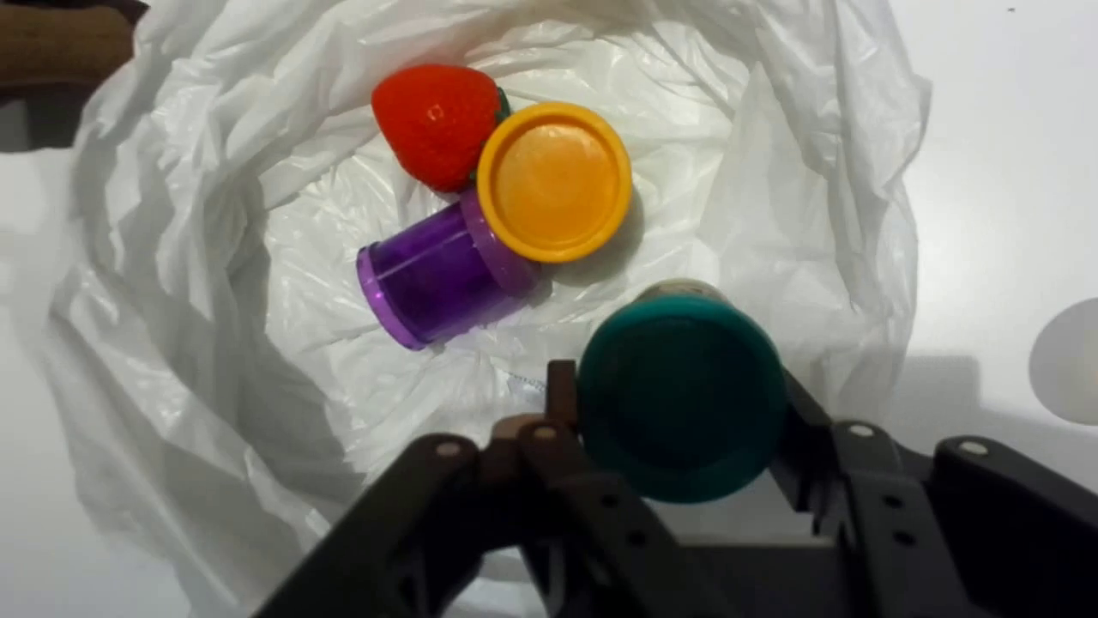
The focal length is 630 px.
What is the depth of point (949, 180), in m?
0.24
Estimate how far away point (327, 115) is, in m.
0.25
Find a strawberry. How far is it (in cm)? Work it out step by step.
Location: (440, 104)
Endpoints: (403, 168), (461, 67)
Span in pixels = √((461 − 403)² + (168 − 67)²) = 116 px
Real span ≈ 4.1 cm
Depth = focal length × real span ÷ span in pixels = 630 × 4.1 ÷ 116 = 22.3 cm
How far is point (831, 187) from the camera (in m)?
0.21
